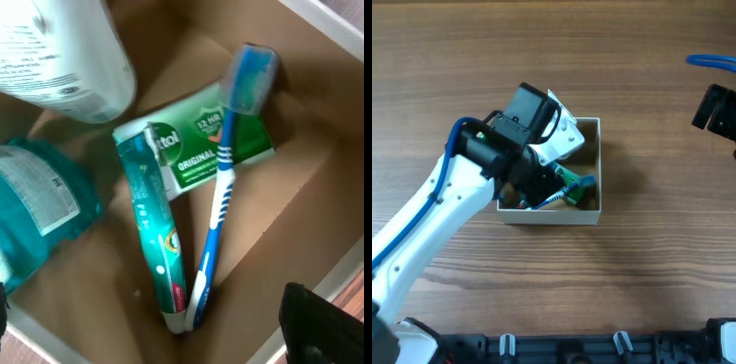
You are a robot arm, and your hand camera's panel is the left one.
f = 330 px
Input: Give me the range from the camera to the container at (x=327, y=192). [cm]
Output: 19.9 cm
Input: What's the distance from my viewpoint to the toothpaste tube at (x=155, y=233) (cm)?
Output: 20.0 cm
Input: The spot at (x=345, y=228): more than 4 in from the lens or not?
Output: yes
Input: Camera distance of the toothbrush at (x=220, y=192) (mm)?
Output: 203 mm
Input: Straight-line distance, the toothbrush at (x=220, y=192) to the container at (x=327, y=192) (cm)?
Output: 6.0 cm
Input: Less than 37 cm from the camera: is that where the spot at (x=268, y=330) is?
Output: yes
